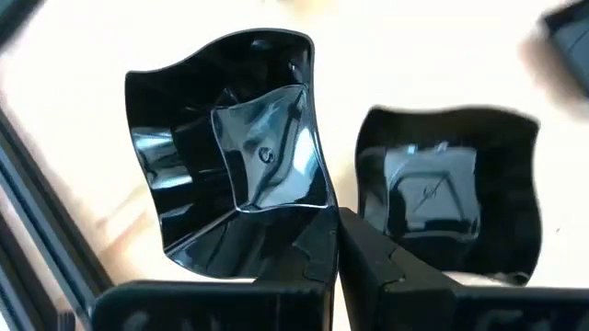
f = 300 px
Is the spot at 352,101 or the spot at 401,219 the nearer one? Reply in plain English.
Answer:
That's the spot at 401,219.
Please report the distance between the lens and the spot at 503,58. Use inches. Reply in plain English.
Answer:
Estimated at 7.7 inches.
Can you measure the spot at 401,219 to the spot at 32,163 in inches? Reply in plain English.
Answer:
My estimate is 12.2 inches.
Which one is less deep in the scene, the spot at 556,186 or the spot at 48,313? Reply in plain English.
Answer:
The spot at 556,186 is nearer.
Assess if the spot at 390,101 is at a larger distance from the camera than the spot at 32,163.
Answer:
No.
